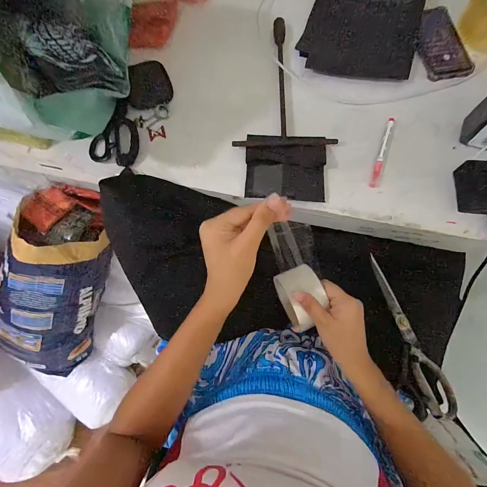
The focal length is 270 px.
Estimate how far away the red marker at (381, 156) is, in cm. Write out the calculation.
Edge pixels: (391, 117), (373, 188)
Real span parallel to the image plane: about 12.5 cm
Apparent span = sqrt((391 - 373)^2 + (188 - 117)^2) = 73 px
Depth = focal length * real span / apparent span = 270 * 12.5 / 73 = 46.2 cm
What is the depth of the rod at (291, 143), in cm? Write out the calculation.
Edge pixels: (231, 143), (338, 141)
Real span parallel to the image plane: about 18.6 cm
Apparent span = sqrt((338 - 231)^2 + (143 - 141)^2) = 107 px
Depth = focal length * real span / apparent span = 270 * 18.6 / 107 = 46.9 cm
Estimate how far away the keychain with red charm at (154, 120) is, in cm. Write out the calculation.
Edge pixels: (151, 109), (151, 141)
Real span parallel to the image plane: about 6.1 cm
Apparent span = 141 - 109 = 32 px
Depth = focal length * real span / apparent span = 270 * 6.1 / 32 = 51.5 cm
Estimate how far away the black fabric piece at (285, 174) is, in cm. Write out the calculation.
Edge pixels: (246, 174), (324, 174)
Real span parallel to the image plane: about 13.3 cm
Apparent span = 324 - 246 = 78 px
Depth = focal length * real span / apparent span = 270 * 13.3 / 78 = 46.0 cm
